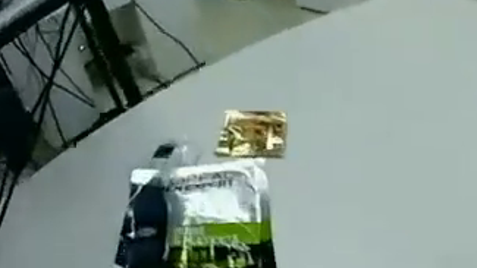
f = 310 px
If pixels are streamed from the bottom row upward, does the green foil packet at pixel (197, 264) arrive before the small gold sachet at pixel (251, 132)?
yes

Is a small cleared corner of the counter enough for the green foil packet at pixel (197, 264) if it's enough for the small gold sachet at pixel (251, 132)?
no

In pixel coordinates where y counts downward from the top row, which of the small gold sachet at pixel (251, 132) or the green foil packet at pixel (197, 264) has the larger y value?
the green foil packet

